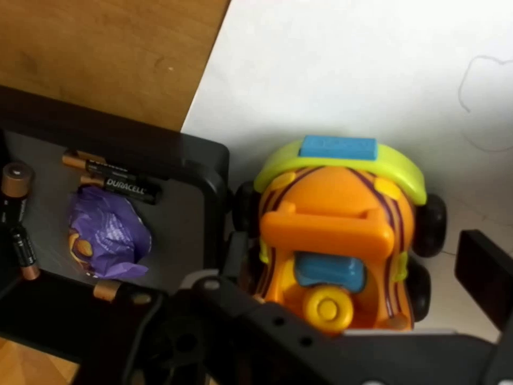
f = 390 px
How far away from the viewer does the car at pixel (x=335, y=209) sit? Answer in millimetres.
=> The camera sees the car at pixel (x=335, y=209) at a depth of 145 millimeters.
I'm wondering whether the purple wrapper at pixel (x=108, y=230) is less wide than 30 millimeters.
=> no
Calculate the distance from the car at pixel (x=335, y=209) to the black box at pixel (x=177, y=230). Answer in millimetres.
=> The vector from the car at pixel (x=335, y=209) to the black box at pixel (x=177, y=230) has a length of 125 millimeters.
